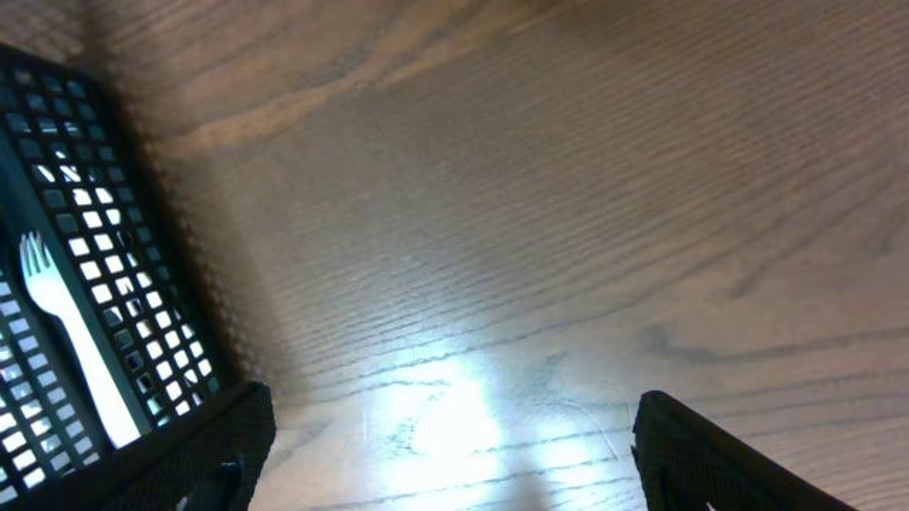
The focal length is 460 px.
From the wrist camera's point of view, how high or low is the black basket at <77, 198> relative to the gripper's aim? Answer in m. Leave out the unit. Use signs: + is up. Answer: +0.003
Can you see if the black basket at <77, 198> is left of the fingertips? (Y/N) Answer: Y
Does the fork appear on the right-hand side relative to the gripper? (Y/N) Answer: N
Would the fork remain out ahead of the end effector after it moves 0.39 metres forward? (Y/N) Answer: N
